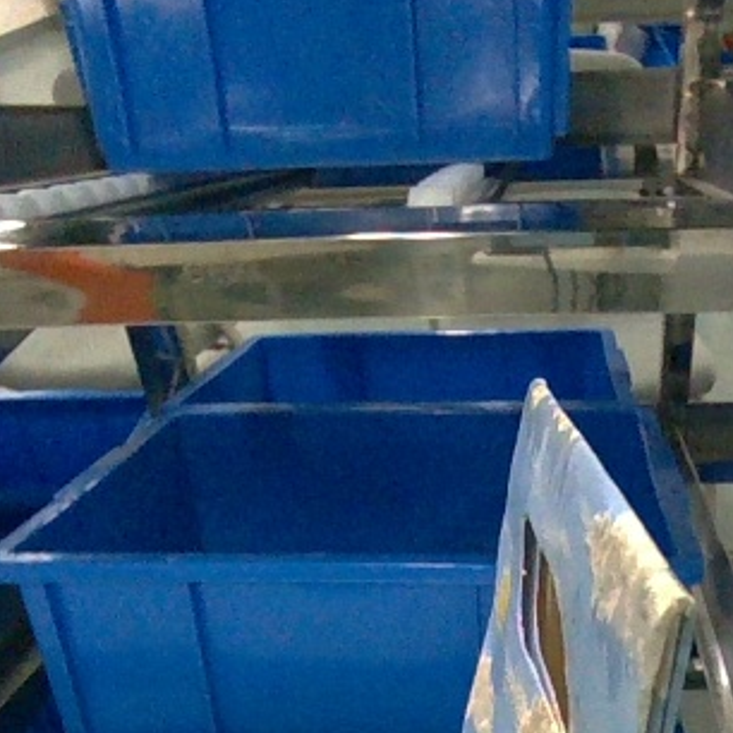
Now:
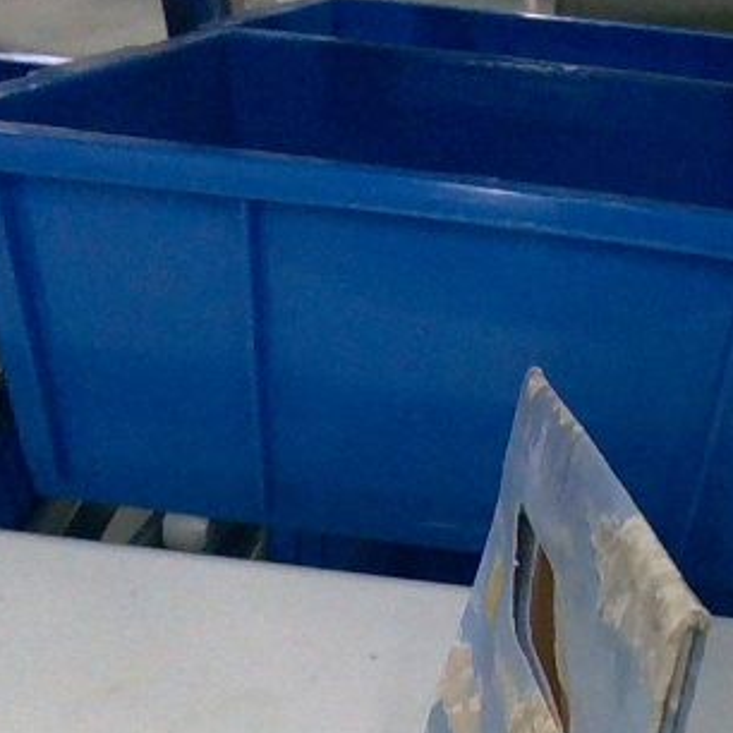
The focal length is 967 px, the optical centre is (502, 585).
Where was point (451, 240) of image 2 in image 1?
[305, 591]
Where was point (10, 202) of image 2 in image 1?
[52, 594]
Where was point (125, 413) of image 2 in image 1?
[127, 701]
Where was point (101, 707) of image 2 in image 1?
out of view
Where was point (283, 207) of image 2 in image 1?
[209, 582]
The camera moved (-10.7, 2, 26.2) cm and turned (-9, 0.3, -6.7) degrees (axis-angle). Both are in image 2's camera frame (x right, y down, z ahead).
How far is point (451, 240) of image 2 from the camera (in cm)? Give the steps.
Same point in image 1: (305, 591)
Lens distortion: small
Corrected for the turn = (305, 591) rotated by (9, -0.3, 6.7) degrees = (307, 414)
Disparity in y = 414 - 240 = 174 px
Pixels from centre = 414 - 585 = -171 px
Depth = (focal length * move down - pixels from centre * move ahead) / disparity = (967 * 2 - (-171) * 26.2) / 174 = (1934 - (-4480.2)) / 174 = 6414.2 / 174 = 36.9 cm
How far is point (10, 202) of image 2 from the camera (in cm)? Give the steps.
Same point in image 1: (52, 594)
Lens distortion: too large to triangulate
Depth ~ 36.9 cm
